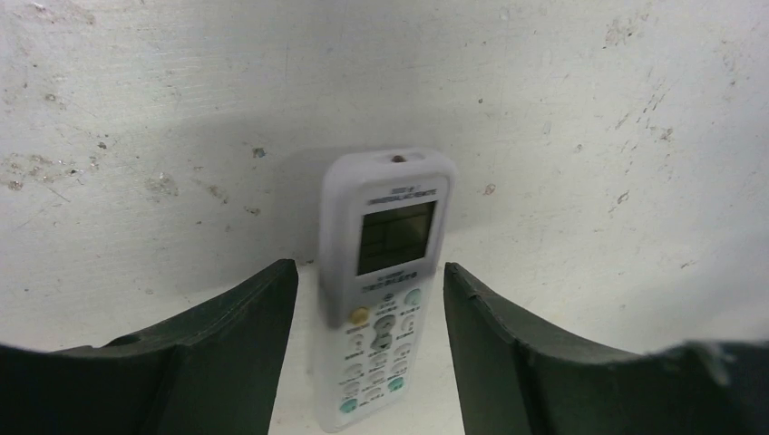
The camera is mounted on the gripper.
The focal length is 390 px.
**Question:** Camera-to-slim white rectangular remote control range, in cm?
**Answer:** 15.2 cm

**Question:** left/right distance from the fingertips to the slim white rectangular remote control
In cm, please.
**Answer:** right by 0.5 cm

